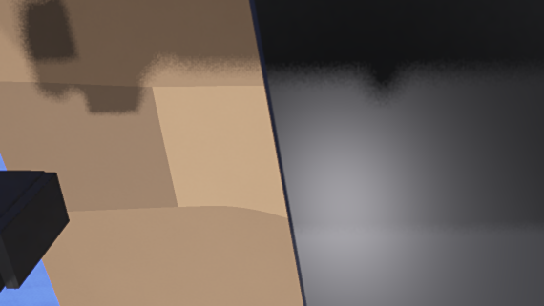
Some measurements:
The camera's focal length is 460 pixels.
Compute the up-down displacement of the box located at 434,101 from the gripper's pointing axis in the gripper's frame.
up: 0.027 meters

What is the depth gap between the gripper fingertips and pixel 57,282, along the approach direction only?
0.032 meters

What's the fingertip-to-target distance if the target is pixel 156,22?
0.055 meters

To line the tool tip up with pixel 57,282, do you move up or down in the image?
down

Which way is the box, left or right of the gripper jaws?
right

What's the distance from my viewpoint to the box?
0.067 meters

